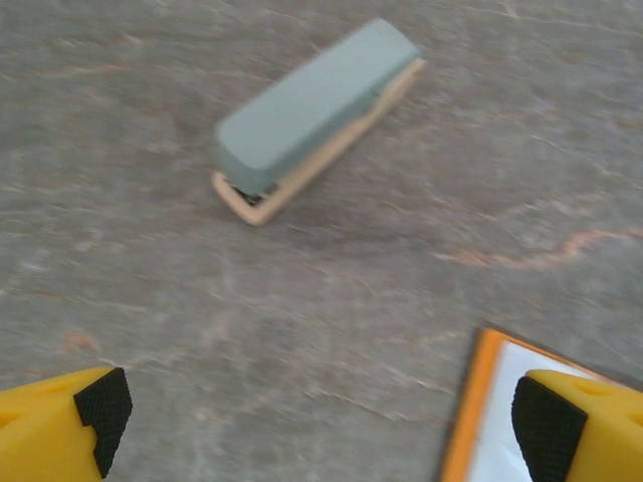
(1) The spot at (284,405) and the spot at (461,70): which is further from the camera?
Solution: spot at (461,70)
(2) The spot at (474,195) or the pale-blue stapler @ (312,111): which one is nearer the camera?
Solution: pale-blue stapler @ (312,111)
(3) Estimate how far from the lens the spot at (547,144) is. Report lengths in centimetres. Round it. Leave out the unit.
Solution: 29
